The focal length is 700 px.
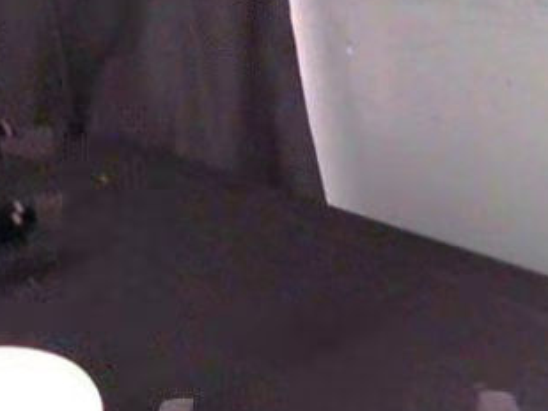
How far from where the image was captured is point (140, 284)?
51.3cm

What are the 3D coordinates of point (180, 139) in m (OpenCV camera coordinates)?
(-0.131, -0.094, 0.976)

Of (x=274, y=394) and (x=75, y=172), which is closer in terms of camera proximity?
(x=274, y=394)

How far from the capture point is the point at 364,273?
47.5 cm

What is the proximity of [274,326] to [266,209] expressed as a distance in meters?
0.180

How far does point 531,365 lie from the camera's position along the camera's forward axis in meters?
0.366

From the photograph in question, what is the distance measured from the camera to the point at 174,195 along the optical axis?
668 mm

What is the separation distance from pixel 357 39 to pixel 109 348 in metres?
0.598

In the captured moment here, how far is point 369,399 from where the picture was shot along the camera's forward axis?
365mm

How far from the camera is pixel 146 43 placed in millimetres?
931

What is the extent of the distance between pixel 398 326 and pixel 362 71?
22.25 inches

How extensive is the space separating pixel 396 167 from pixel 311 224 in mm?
399

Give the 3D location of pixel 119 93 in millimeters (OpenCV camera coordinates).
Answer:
(-208, -153, 940)

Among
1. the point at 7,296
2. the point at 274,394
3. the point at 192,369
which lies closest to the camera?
the point at 274,394

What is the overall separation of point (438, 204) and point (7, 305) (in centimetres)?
56.3

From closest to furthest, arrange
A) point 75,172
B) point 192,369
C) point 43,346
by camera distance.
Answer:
point 192,369 → point 43,346 → point 75,172

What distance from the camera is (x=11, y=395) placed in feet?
0.980

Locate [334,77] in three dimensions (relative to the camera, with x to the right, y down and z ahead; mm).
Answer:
(85, -180, 967)

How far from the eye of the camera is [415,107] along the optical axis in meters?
0.868

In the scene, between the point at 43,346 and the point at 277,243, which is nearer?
the point at 43,346

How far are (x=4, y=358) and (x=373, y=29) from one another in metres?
0.694

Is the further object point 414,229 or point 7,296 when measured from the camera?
point 414,229

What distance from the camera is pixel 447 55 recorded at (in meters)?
0.804
